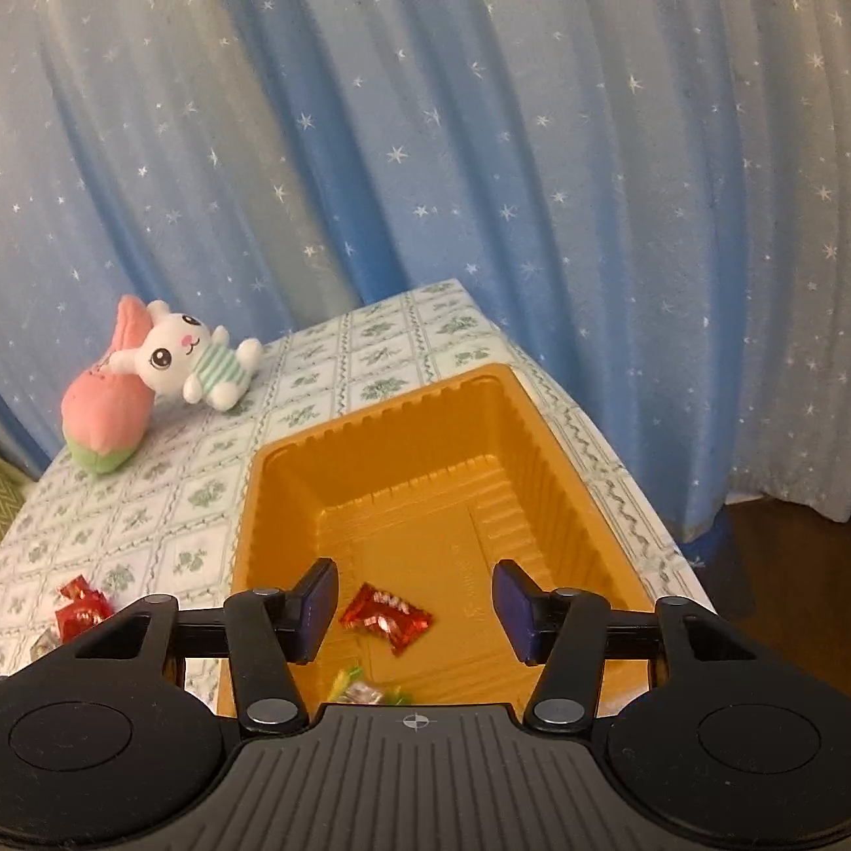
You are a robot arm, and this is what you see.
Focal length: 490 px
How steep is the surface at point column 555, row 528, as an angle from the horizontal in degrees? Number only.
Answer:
75
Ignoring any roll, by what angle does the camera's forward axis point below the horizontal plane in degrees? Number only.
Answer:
34
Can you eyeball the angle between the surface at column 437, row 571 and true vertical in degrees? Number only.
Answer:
89
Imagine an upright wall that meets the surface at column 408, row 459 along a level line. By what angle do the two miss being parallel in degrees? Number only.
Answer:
17
